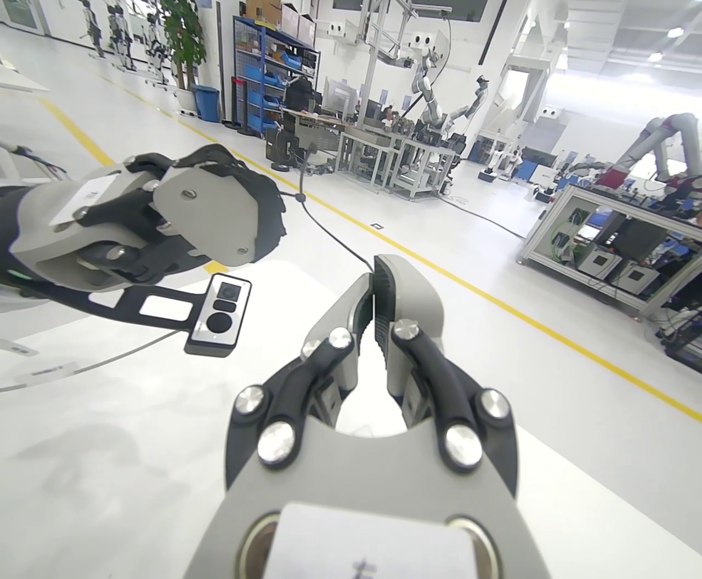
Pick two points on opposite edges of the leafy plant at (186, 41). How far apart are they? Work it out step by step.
True span ≈ 52.5 cm
Endpoints: (169, 46), (203, 38)
Span in pixels = √((203 - 169)² + (46 - 38)²) = 35 px
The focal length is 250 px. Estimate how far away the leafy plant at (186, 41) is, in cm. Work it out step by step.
Depth = focal length · true span / span in pixels = 250 · 52.5 / 35 = 375.0 cm
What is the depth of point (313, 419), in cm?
6.3
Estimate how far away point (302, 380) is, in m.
0.069
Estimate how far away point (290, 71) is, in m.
4.248
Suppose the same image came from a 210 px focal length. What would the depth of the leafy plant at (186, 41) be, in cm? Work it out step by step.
Depth = focal length · true span / span in pixels = 210 · 52.5 / 35 = 315.0 cm
